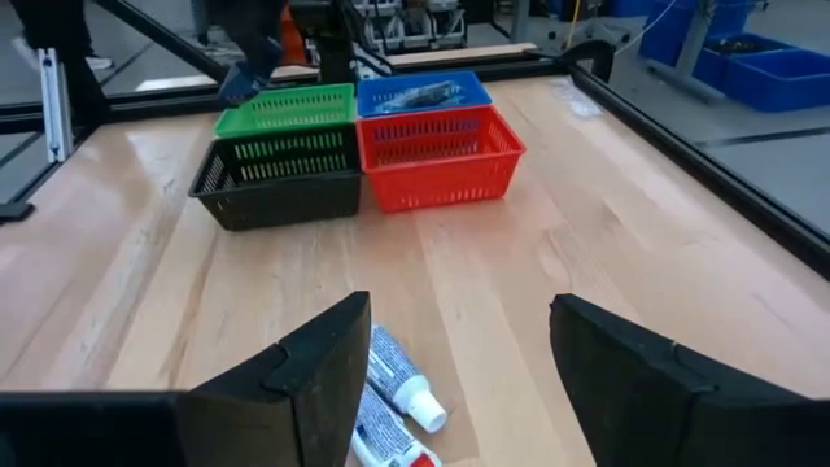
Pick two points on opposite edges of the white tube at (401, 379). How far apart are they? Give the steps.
True size ≈ 2.6 cm
Edges: (381, 396), (416, 368)
Apparent size = √((416 - 381)² + (396 - 368)²) = 45 px
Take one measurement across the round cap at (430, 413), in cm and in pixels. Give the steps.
True size ≈ 2.3 cm
Edges: (412, 396), (442, 425)
Apparent size = √((442 - 412)² + (425 - 396)²) = 42 px
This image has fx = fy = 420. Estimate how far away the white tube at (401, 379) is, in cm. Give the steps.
Depth = focal length · true size / apparent size = 420 · 2.6 / 45 = 24.3 cm
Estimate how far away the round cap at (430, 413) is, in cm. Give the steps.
Depth = focal length · true size / apparent size = 420 · 2.3 / 42 = 23.0 cm
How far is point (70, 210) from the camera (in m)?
0.439
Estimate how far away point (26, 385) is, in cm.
27.9
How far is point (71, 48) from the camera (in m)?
0.555
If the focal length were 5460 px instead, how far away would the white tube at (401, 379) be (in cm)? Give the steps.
Depth = focal length · true size / apparent size = 5460 · 2.6 / 45 = 315.5 cm
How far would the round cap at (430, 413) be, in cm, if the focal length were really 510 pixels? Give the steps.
Depth = focal length · true size / apparent size = 510 · 2.3 / 42 = 27.9 cm
